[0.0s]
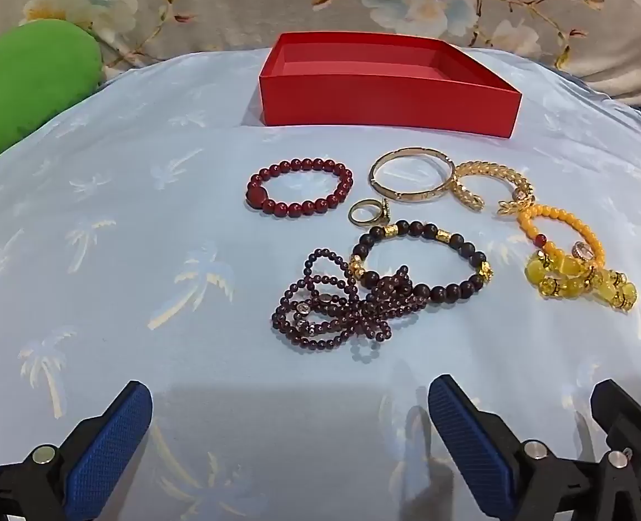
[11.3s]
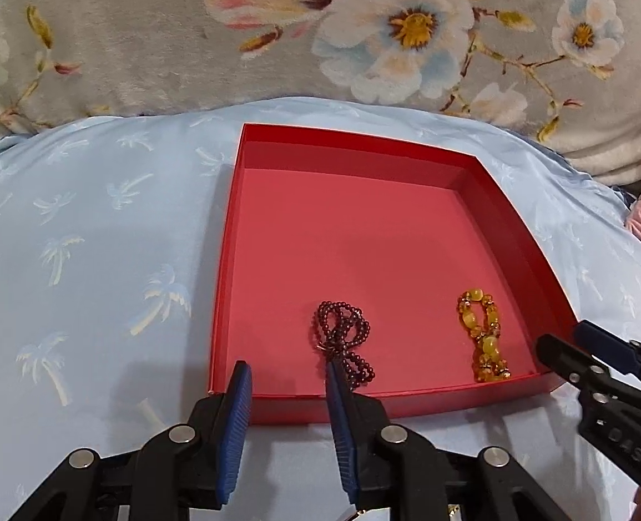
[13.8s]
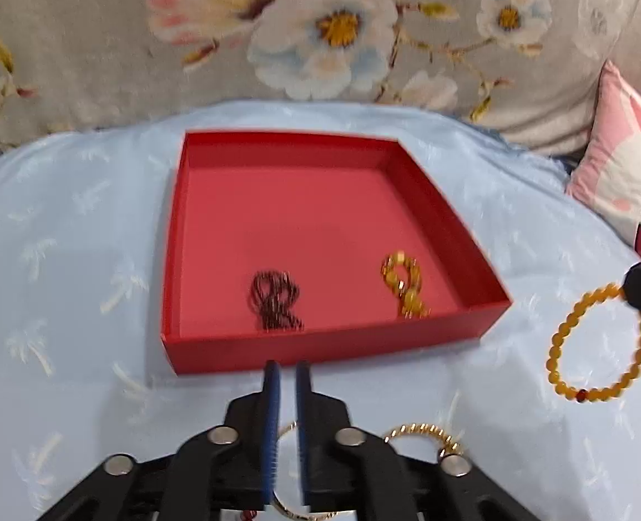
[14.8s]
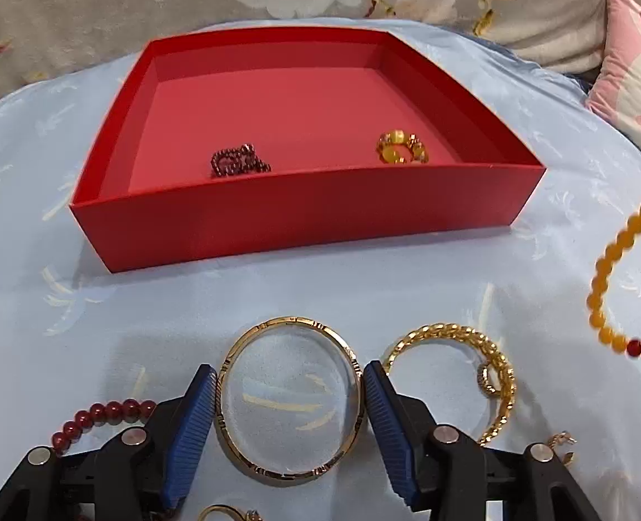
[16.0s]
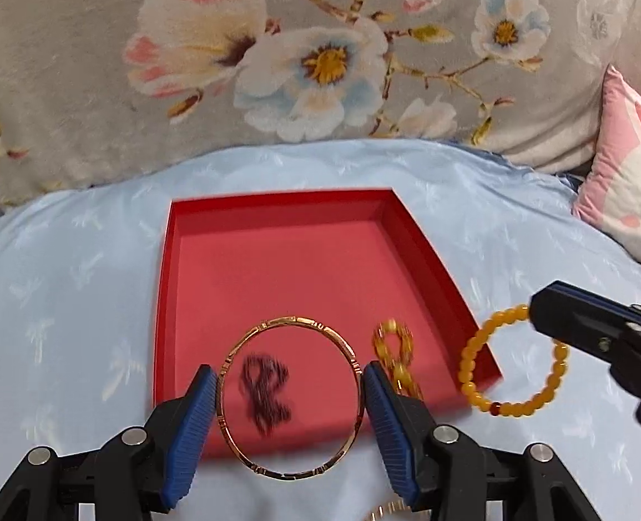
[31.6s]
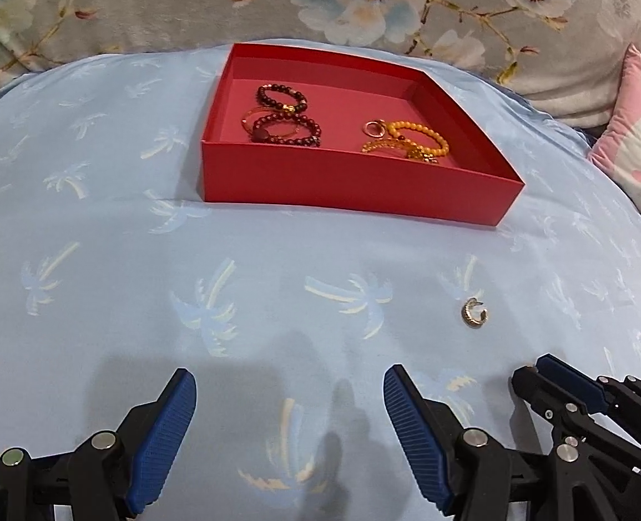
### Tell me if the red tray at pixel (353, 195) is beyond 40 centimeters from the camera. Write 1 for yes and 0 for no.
0

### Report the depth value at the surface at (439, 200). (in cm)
About 23.8 centimeters

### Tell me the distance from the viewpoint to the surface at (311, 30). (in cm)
About 47.7 centimeters

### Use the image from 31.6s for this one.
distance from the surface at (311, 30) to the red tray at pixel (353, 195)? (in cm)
About 42.6 centimeters

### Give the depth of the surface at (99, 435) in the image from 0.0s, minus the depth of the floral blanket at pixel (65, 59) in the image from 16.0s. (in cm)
-20.0 centimeters

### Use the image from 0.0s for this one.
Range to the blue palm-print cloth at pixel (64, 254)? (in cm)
About 17.4 centimeters

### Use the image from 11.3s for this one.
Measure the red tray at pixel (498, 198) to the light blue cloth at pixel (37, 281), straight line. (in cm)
About 39.5 centimeters

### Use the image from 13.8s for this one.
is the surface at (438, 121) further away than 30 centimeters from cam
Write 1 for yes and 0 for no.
1

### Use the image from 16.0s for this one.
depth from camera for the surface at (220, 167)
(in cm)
About 41.8 centimeters

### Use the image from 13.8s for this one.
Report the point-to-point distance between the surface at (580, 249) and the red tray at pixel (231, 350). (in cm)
About 52.3 centimeters

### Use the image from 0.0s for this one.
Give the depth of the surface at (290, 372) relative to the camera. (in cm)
About 12.7 centimeters

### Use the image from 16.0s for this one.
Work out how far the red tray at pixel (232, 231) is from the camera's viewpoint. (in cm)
About 36.0 centimeters

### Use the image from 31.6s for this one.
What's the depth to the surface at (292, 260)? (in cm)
About 19.5 centimeters

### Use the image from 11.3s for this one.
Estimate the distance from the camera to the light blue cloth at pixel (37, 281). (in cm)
About 18.6 centimeters

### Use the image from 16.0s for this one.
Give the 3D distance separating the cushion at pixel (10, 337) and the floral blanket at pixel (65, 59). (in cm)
About 32.0 centimeters

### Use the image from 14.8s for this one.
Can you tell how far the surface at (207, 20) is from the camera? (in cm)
About 37.6 centimeters

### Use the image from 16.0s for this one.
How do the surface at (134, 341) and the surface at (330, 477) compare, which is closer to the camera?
The surface at (330, 477)

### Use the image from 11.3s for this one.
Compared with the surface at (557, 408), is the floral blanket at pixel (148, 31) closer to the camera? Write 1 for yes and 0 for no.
0

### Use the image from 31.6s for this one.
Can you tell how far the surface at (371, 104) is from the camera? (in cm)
About 37.5 centimeters

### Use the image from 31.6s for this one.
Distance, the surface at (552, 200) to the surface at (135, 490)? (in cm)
About 45.5 centimeters

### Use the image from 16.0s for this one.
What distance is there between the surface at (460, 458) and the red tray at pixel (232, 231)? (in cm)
About 33.1 centimeters

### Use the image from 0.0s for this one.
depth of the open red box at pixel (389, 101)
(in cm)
About 25.3 centimeters

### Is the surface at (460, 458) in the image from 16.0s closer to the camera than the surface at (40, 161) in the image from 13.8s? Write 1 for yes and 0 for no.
1

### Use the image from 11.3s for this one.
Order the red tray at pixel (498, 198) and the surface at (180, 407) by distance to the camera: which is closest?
The surface at (180, 407)

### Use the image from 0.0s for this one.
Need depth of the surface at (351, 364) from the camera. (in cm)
About 13.0 centimeters

